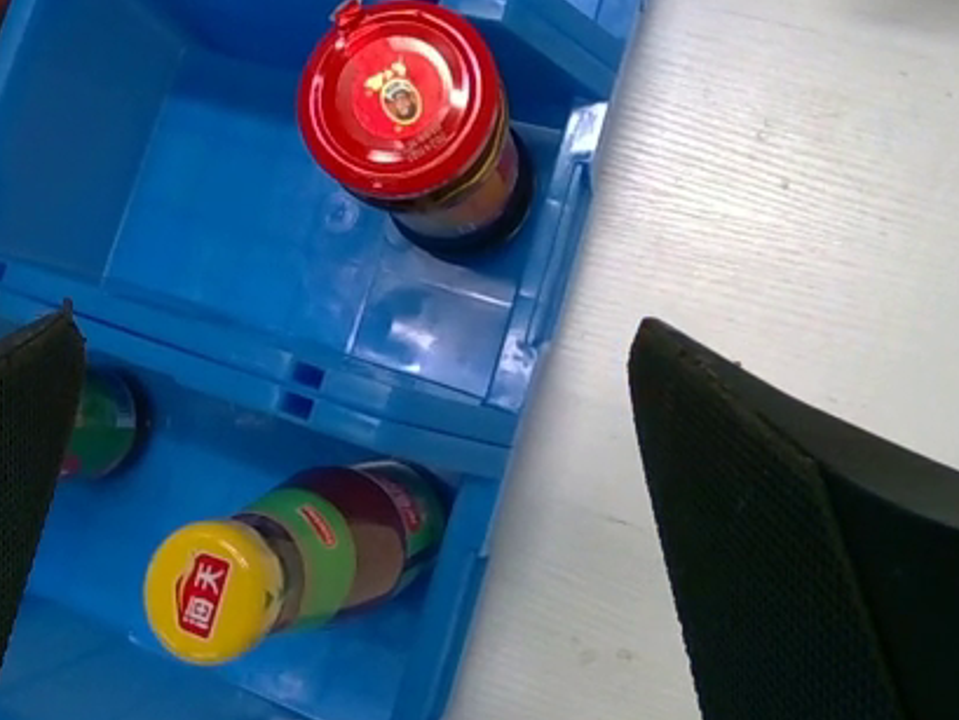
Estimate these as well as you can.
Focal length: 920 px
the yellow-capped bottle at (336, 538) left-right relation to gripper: left
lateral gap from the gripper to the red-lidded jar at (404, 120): 0.4 inches to the right
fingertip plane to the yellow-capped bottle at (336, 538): 0.8 inches
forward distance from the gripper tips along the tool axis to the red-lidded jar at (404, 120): 5.1 inches
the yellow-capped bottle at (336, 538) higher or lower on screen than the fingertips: lower
